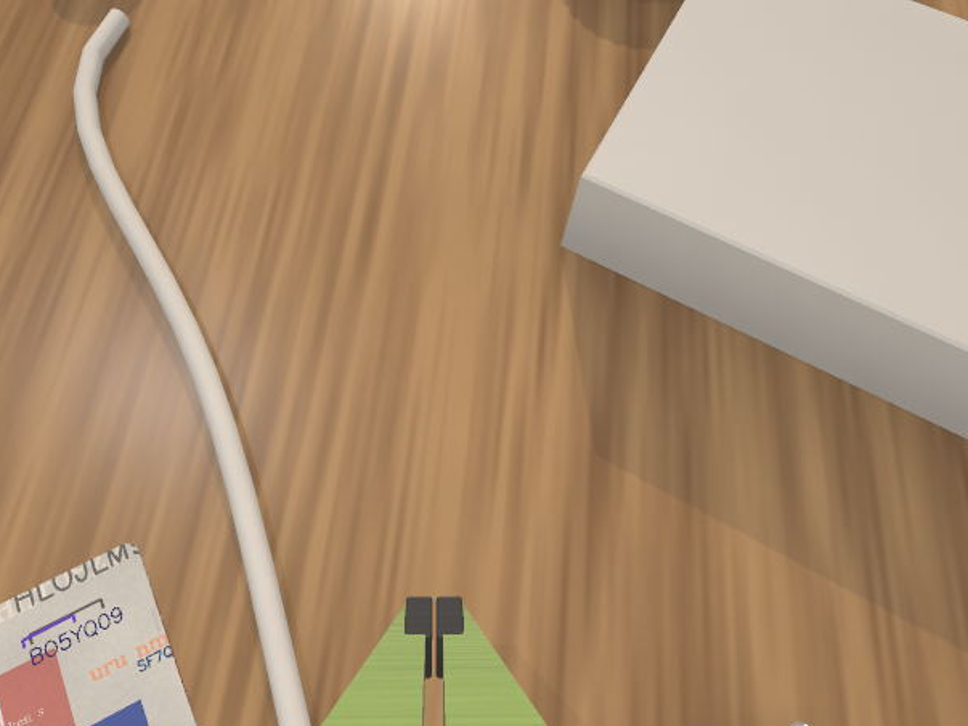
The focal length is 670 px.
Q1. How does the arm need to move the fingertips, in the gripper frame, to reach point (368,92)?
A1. Go 0.021 metres left, 0.130 metres up and 0.096 metres forward.

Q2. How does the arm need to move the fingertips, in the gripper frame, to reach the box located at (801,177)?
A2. Go 0.091 metres right, 0.094 metres up and 0.035 metres forward.

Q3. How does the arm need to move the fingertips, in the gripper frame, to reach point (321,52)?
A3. Go 0.038 metres left, 0.145 metres up and 0.104 metres forward.

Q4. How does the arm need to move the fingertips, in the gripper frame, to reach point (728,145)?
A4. Go 0.074 metres right, 0.102 metres up and 0.040 metres forward.

